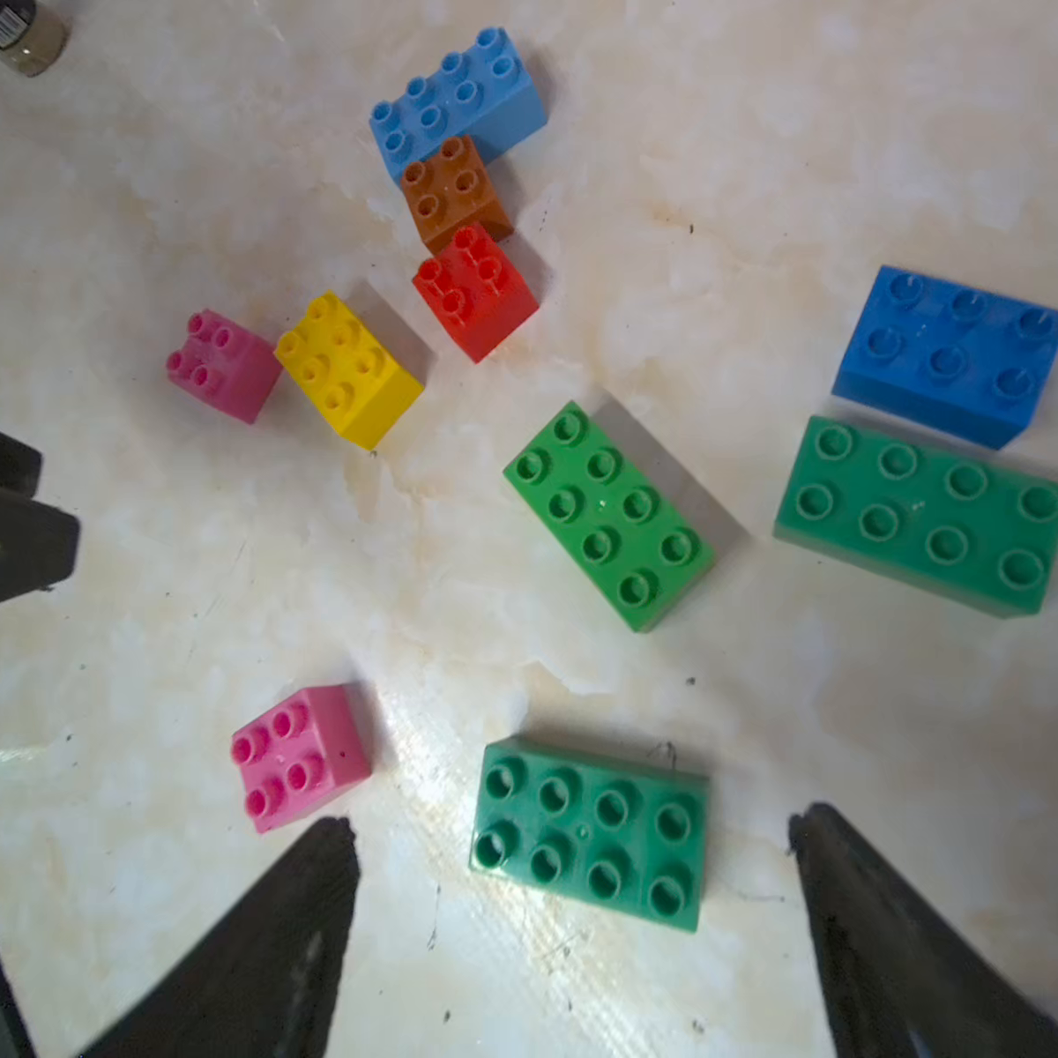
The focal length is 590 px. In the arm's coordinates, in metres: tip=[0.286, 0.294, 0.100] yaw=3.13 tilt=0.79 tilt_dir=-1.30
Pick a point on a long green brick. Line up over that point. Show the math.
Long green brick: at (592, 828)
Going straight down, the gripper lands at: (650, 794)
Error right in the image: about -0.016 m
Error up in the image: about -0.009 m
Image right, in the arm's axes = (cos(yaw), sin(yaw)) = (cos(3.13), sin(3.13)) = (-1.000, 0.012)
Image up, in the arm's axes = (-sin(yaw), cos(yaw)) = (-0.012, -1.000)
Move = error right * image right + error up * image up = -0.016 * (-1.000, 0.012) + (-0.009) * (-0.012, -1.000) = (0.016, 0.009) m
New position = tip + move = (0.286, 0.294) + (0.016, 0.009) = (0.302, 0.303) m
Distance to move = sqrt(0.016^2 + 0.009^2) = 0.018 m
Lined up before moving (within 0.02 m)? 0.018 < 0.02, so yes
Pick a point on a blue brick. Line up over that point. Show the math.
Blue brick: at (951, 350)
Going straight down, the gripper lands at: (650, 794)
Error right in the image: about 0.087 m
Error up in the image: about 0.109 m
Image right, in the arm's axes = (cos(yaw), sin(yaw)) = (cos(3.13), sin(3.13)) = (-1.000, 0.012)
Image up, in the arm's axes = (-sin(yaw), cos(yaw)) = (-0.012, -1.000)
Move = error right * image right + error up * image up = 0.087 * (-1.000, 0.012) + 0.109 * (-0.012, -1.000) = (-0.088, -0.108) m
New position = tip + move = (0.286, 0.294) + (-0.088, -0.108) = (0.198, 0.186) m
Distance to move = sqrt((-0.088)^2 + (-0.108)^2) = 0.139 m
Lined up before moving (within 0.02 m)? 0.139 >= 0.02, so no
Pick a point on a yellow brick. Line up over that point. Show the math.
Yellow brick: at (334, 358)
Going straight down, the gripper lands at: (650, 794)
Error right in the image: about -0.116 m
Error up in the image: about 0.137 m
Image right, in the arm's axes = (cos(yaw), sin(yaw)) = (cos(3.13), sin(3.13)) = (-1.000, 0.012)
Image up, in the arm's axes = (-sin(yaw), cos(yaw)) = (-0.012, -1.000)
Move = error right * image right + error up * image up = -0.116 * (-1.000, 0.012) + 0.137 * (-0.012, -1.000) = (0.114, -0.138) m
New position = tip + move = (0.286, 0.294) + (0.114, -0.138) = (0.400, 0.156) m
Distance to move = sqrt(0.114^2 + (-0.138)^2) = 0.179 m
Lined up before moving (within 0.02 m)? 0.179 >= 0.02, so no
